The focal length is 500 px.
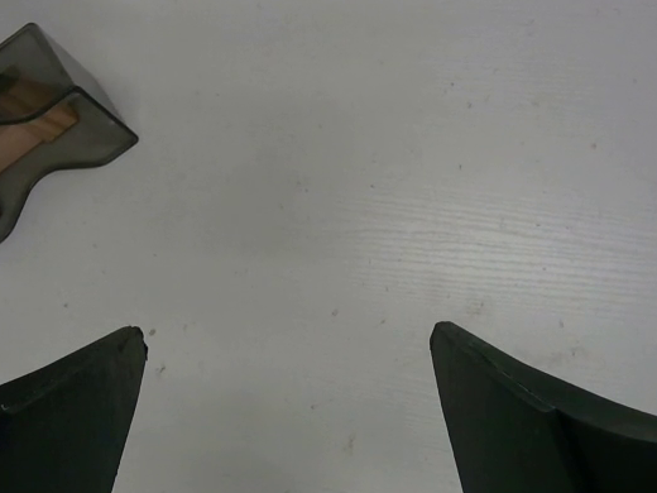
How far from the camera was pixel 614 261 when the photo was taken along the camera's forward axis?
325 mm

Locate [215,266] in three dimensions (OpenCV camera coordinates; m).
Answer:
(-0.079, 0.014, 0.347)

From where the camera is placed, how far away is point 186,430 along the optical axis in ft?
1.080

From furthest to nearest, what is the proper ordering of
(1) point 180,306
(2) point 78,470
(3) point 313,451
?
(1) point 180,306
(3) point 313,451
(2) point 78,470

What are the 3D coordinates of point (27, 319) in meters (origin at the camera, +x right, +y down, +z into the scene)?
(-0.222, 0.053, 0.352)

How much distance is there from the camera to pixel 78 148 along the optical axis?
1.174ft

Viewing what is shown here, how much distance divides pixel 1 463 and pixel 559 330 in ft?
1.036

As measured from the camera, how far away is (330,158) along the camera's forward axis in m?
0.352

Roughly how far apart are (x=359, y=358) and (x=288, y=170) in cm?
13.9

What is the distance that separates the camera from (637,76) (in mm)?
343

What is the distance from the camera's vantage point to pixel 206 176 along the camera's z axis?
1.175ft

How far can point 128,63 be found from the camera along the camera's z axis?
0.379m

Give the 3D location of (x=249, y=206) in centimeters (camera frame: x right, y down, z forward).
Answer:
(-5.6, -2.8, 35.2)

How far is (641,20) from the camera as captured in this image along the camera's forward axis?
34.9 cm

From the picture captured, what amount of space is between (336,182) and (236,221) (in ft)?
0.246

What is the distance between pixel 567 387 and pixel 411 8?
335 mm

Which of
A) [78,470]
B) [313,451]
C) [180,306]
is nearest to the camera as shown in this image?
[78,470]

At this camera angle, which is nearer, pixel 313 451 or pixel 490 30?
pixel 313 451

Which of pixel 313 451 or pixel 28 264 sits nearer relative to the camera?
pixel 313 451

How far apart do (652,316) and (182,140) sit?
1.101ft

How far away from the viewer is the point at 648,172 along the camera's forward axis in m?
0.333

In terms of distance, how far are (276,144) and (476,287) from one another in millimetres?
169

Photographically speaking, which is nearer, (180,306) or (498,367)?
(498,367)
